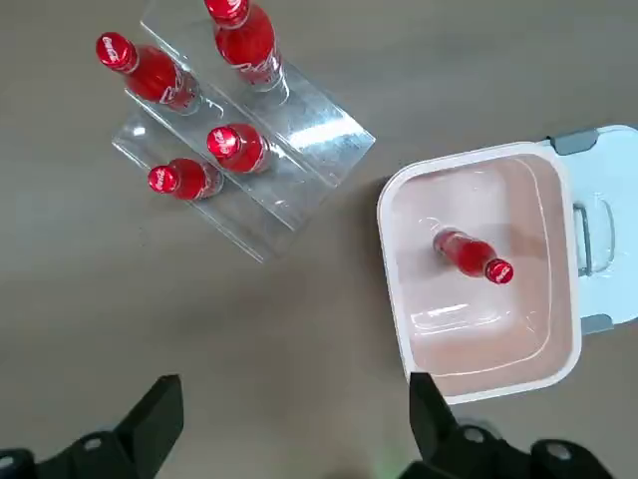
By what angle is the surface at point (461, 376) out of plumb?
12 degrees
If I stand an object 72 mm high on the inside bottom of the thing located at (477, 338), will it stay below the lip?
yes
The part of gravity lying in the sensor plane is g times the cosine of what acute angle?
79 degrees
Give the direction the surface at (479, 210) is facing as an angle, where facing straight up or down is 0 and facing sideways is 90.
0 degrees
